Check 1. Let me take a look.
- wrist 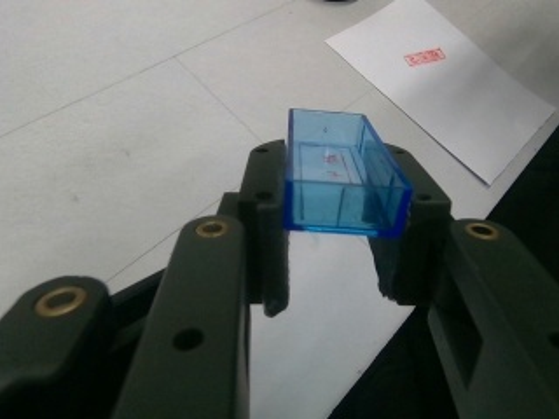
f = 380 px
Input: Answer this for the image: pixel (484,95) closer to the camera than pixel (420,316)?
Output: no
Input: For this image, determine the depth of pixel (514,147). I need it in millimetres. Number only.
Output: 251
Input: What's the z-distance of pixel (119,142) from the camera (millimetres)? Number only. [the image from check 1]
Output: 201
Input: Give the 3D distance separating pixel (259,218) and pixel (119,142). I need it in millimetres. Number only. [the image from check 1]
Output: 147
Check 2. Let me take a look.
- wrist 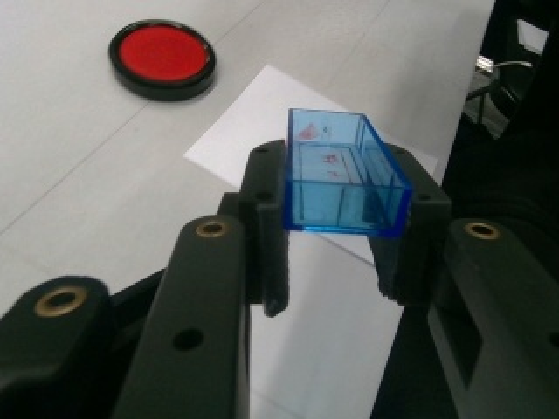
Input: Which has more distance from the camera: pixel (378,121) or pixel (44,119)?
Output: pixel (378,121)
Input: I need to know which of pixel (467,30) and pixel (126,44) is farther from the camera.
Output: pixel (467,30)
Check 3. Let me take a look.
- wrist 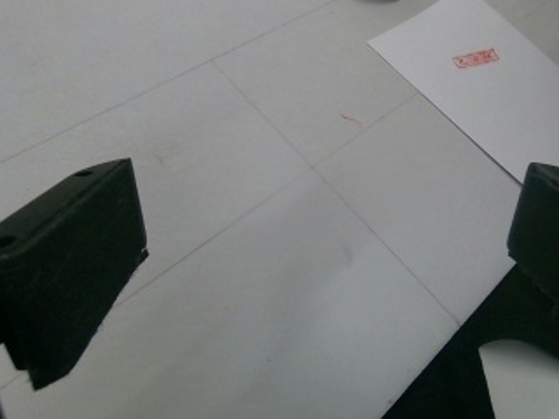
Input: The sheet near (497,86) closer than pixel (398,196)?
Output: no
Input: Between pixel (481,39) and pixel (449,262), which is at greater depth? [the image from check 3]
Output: pixel (481,39)
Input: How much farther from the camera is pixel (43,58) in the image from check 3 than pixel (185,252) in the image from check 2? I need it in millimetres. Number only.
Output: 145
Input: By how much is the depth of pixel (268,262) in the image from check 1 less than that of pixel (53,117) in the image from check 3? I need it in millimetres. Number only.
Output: 114
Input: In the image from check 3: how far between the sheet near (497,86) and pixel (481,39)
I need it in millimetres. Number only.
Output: 43
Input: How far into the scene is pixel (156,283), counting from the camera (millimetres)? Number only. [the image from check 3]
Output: 170
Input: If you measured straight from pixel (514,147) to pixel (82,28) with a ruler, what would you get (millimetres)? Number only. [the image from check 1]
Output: 286
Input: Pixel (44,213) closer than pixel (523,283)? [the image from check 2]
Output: no
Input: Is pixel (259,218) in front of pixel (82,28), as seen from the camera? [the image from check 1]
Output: yes
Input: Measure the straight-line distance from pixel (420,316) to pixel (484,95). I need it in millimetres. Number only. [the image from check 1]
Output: 179
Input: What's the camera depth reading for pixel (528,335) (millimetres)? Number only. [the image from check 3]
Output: 195
